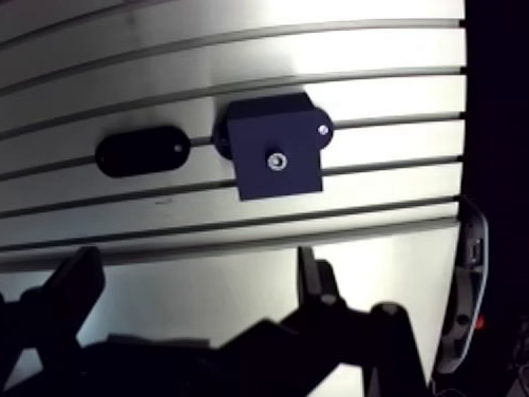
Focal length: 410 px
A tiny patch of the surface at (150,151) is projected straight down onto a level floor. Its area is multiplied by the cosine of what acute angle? 22°
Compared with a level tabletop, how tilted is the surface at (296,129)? 1°
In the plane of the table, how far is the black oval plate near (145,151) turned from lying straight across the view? 5°
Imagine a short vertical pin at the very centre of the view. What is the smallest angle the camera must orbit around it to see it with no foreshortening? 63°
